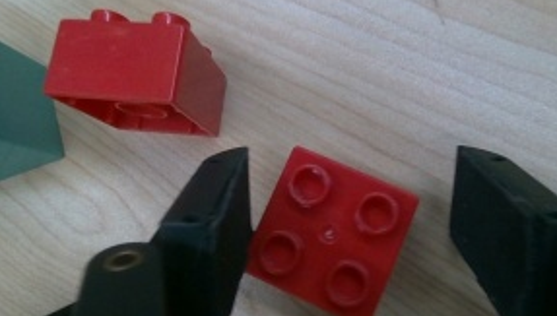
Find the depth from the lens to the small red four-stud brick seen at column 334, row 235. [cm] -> Approximately 9.3 cm
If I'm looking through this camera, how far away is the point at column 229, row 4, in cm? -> Approximately 13.0 cm
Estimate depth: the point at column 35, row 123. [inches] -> Approximately 4.8 in
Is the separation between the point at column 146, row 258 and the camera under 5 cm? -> No
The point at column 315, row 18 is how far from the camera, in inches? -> Approximately 4.9 in
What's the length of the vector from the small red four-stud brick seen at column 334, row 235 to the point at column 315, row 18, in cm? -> Approximately 6.7 cm
